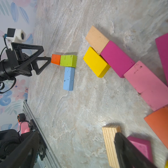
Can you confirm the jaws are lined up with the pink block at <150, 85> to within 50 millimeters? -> No.
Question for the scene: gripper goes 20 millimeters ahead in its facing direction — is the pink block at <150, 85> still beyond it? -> Yes.
